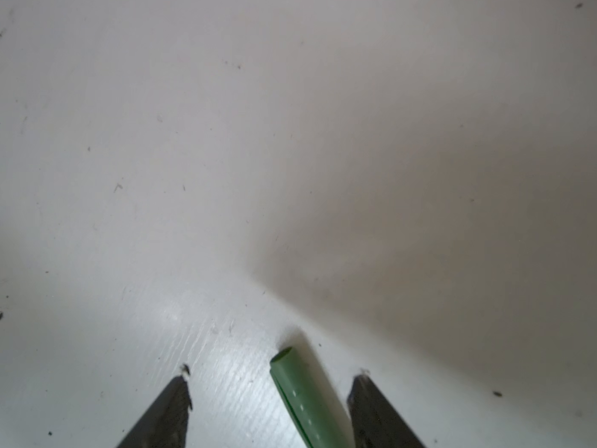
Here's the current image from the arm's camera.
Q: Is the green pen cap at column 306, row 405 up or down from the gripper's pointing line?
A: Go down.
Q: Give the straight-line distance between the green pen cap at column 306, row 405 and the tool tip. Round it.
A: 0.04 m away.
